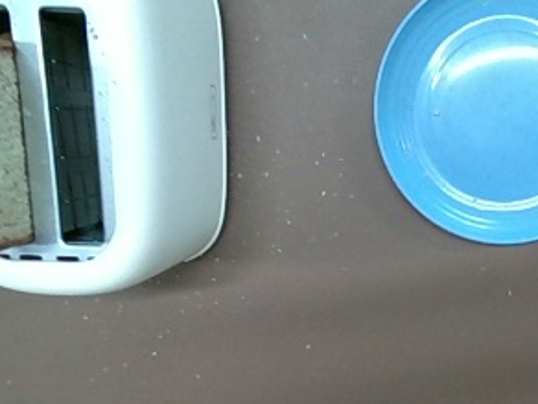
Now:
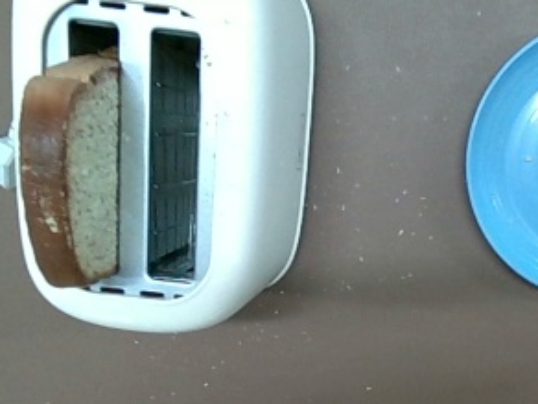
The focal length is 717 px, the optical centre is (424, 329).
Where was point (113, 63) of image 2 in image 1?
[5, 43]
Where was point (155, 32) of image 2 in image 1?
[43, 11]
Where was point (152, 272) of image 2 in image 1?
[68, 238]
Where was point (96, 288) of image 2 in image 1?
[14, 256]
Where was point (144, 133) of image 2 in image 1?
[44, 107]
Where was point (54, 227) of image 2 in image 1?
out of view
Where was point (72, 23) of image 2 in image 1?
out of view
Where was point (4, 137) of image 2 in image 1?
out of view
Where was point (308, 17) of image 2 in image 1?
out of view
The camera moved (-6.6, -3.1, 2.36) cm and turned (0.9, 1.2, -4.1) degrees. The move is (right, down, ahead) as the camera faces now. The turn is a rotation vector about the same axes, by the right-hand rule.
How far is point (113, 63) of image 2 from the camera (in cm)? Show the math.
Same point in image 1: (5, 43)
Lens distortion: too large to triangulate
Depth ≈ 35.6 cm
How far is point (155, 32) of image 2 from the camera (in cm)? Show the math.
Same point in image 1: (43, 11)
Lens distortion: small
With the camera's turn undone = (43, 11) rotated by (-0.9, -1.2, 4.1) degrees = (50, -6)
Disparity in x = 50 − 155 = -105 px
Pixels from centre = 50 − 424 = -374 px
Depth = (focal length × move right − pixels from centre × move ahead) ÷ disparity = (717 × (-6.6) − (-374) × 2.36) ÷ (-105) = (-4732.2 − (-882.64)) ÷ (-105) = -3849.56 ÷ (-105) = 36.7 cm
